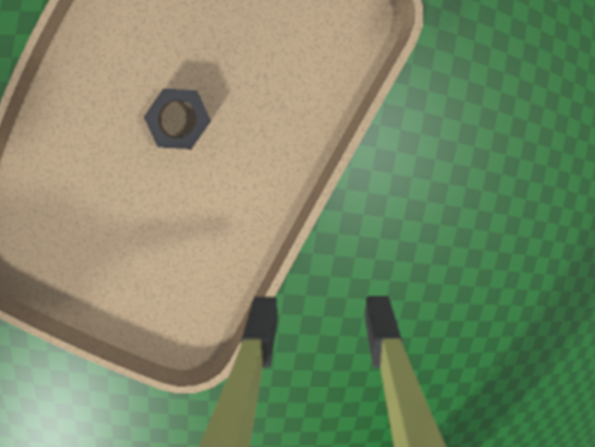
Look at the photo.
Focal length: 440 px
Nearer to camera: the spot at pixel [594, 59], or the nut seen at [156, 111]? The nut seen at [156, 111]
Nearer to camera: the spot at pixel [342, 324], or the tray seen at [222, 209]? The tray seen at [222, 209]
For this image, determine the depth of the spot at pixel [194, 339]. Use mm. 219 mm
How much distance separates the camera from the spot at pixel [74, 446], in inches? 8.8 in
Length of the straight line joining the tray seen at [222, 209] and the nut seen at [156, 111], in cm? 5.6 cm
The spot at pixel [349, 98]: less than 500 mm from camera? Yep
